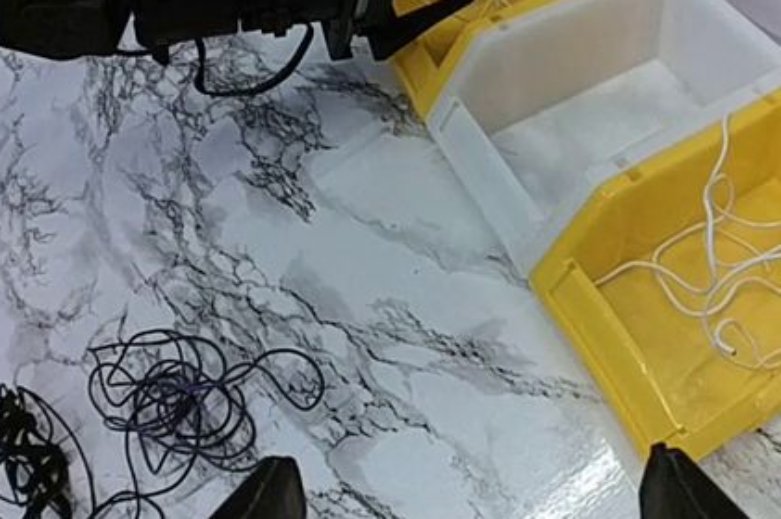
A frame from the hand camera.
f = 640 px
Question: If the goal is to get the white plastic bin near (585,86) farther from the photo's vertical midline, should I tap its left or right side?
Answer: Left

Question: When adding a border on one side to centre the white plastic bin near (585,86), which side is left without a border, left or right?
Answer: Left

